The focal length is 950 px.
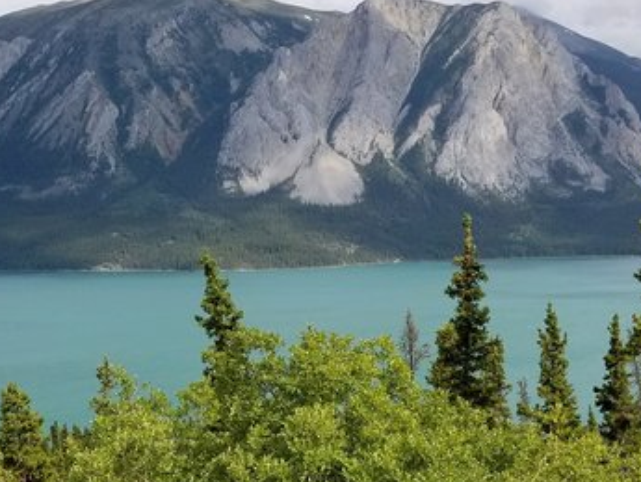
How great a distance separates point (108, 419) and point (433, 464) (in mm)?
10690

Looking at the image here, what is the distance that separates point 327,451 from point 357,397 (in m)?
2.35

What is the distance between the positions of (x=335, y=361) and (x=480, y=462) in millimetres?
4488

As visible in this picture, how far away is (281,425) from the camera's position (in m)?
21.6

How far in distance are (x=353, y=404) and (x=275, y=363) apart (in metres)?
2.57

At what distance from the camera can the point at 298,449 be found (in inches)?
777

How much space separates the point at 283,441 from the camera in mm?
20888

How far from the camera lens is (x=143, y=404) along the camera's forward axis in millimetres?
28036

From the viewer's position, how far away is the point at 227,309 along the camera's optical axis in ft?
151

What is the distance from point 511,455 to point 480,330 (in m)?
24.3

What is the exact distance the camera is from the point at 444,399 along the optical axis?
24.2m

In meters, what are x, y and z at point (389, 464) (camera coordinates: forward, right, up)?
(19.48, 1.36, -4.54)

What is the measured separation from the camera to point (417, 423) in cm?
2155

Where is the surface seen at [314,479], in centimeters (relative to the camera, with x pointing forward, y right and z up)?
(1988, -12, -500)

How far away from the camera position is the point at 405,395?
23506 millimetres

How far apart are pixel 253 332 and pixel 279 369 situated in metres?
3.94

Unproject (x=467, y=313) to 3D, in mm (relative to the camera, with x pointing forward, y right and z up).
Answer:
(48380, 7003, -3674)

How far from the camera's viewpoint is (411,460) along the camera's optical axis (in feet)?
68.1
